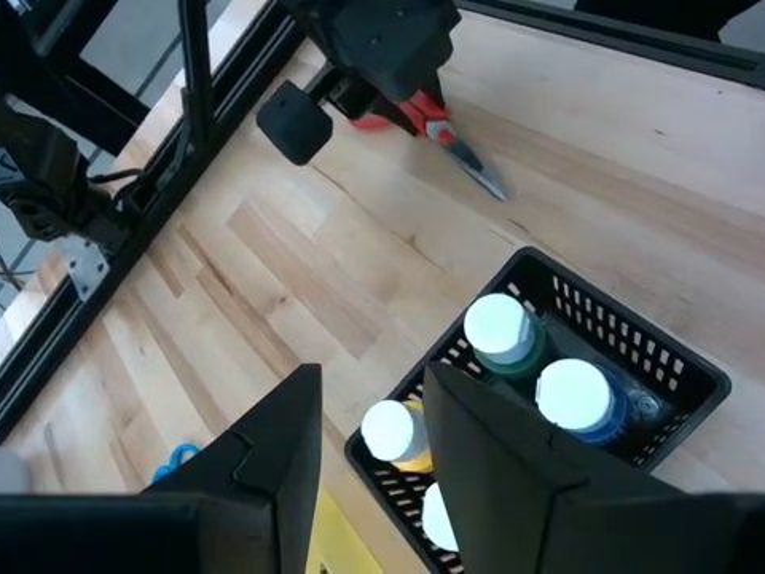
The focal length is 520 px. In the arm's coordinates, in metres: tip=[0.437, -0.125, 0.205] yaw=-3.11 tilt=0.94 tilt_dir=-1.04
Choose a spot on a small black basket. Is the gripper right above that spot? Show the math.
Small black basket: pixel (662, 365)
Where the gripper would land: (573, 472)
Error right in the image ≈ 0.053 m
Error up in the image ≈ 0.042 m
Image right, in the arm's axes = (cos(yaw), sin(yaw)) = (cos(-3.11), sin(-3.11)) = (-1.000, -0.032)
Image up, in the arm's axes = (-sin(yaw), cos(yaw)) = (0.032, -1.000)
Move = error right × image right + error up × image up = 0.053 × (-1.000, -0.032) + 0.042 × (0.032, -1.000) = (-0.052, -0.044) m
Goal = tip + move = (0.437, -0.125) + (-0.052, -0.044) = (0.385, -0.169) m
Distance to move = √((-0.052)² + (-0.044)²) = 0.068 m
Lined up (within 0.02 m)? 0.068 ≥ 0.02, so no
